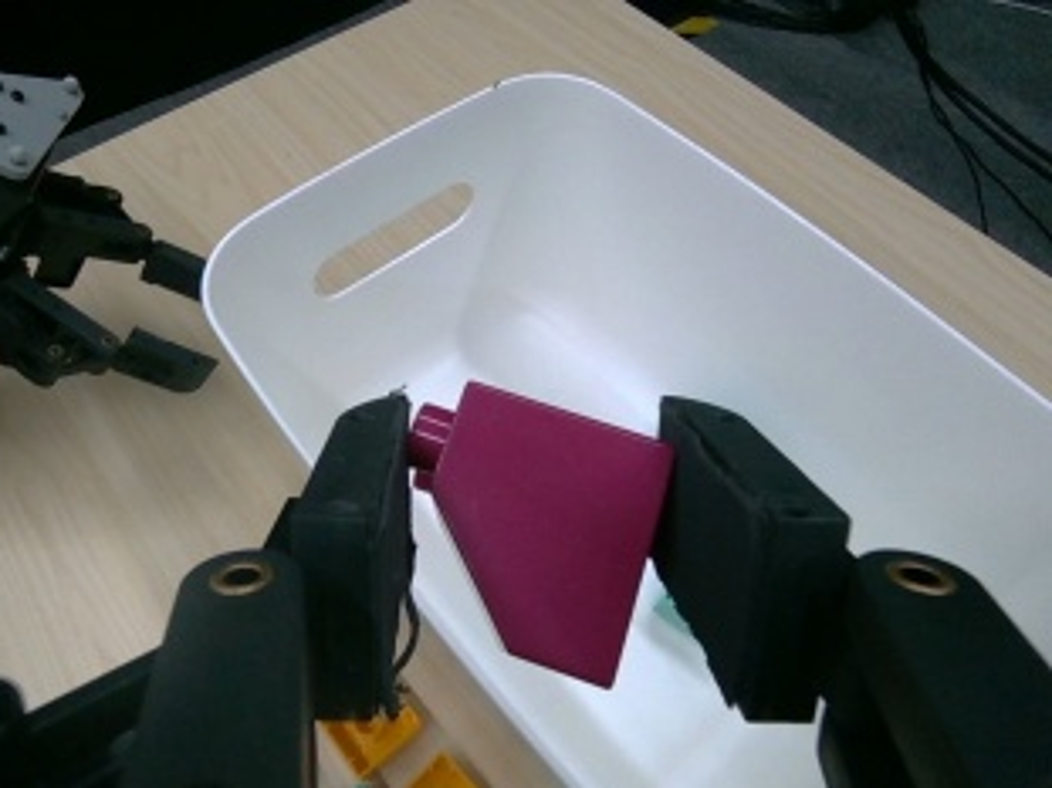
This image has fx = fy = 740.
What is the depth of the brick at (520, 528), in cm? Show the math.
Real size ≈ 2.7 cm
Edge pixels: (434, 501), (644, 567)
Size in the image = √((644 - 434)² + (567 - 501)²) = 220 px
Distance = focal length × real size / size in the image = 740 × 2.7 / 220 = 9.1 cm
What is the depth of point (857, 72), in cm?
154.0
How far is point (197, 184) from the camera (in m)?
0.471
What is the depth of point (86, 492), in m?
0.365
